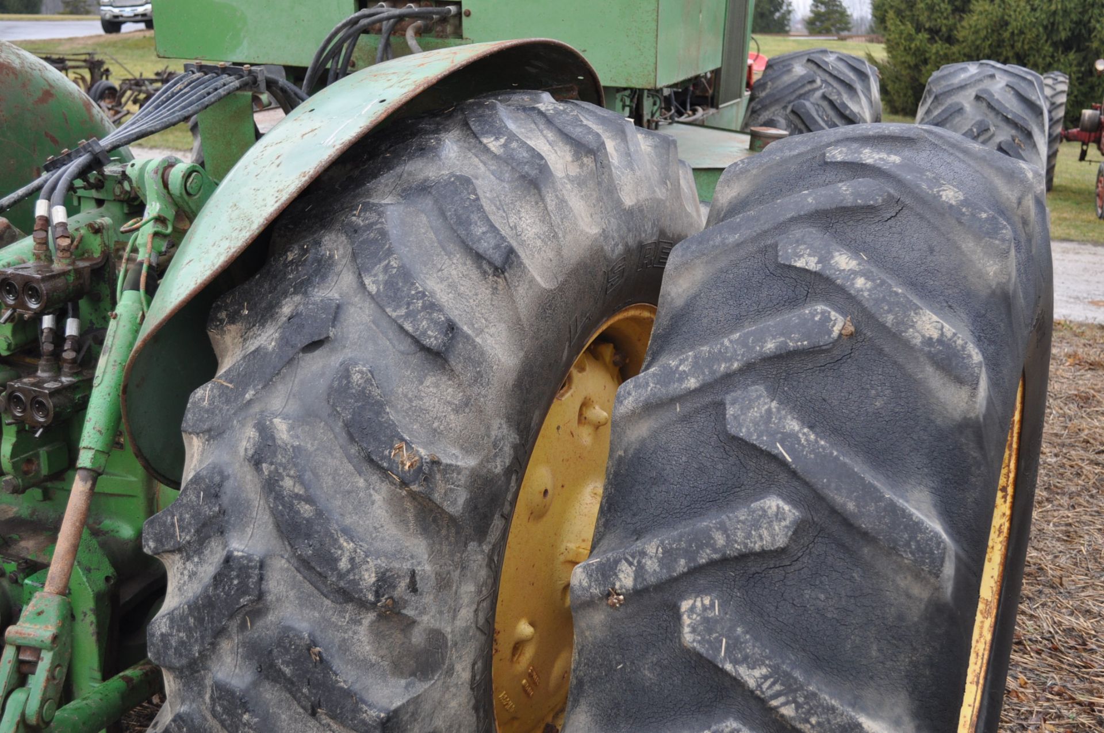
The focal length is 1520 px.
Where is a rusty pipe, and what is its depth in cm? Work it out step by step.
Pixel: (71, 531)
Endpoints: (53, 593), (88, 468)
Span in the image = sqrt((88 - 53)**2 + (593 - 468)**2) = 130 px
Physical span ~ 22.0 cm
Distance from the camera = focal length * physical span / span in the image = 1520 * 22.0 / 130 = 257.2 cm
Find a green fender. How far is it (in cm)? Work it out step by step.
Pixel: (278, 185)
Endpoints: (123, 387), (547, 40)
Span in the image = sqrt((547 - 123)**2 + (387 - 40)**2) = 548 px
Physical span ~ 94.2 cm
Distance from the camera = focal length * physical span / span in the image = 1520 * 94.2 / 548 = 261.3 cm
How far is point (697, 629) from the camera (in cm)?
223.5
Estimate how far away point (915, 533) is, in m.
2.212
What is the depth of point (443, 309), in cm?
239.6
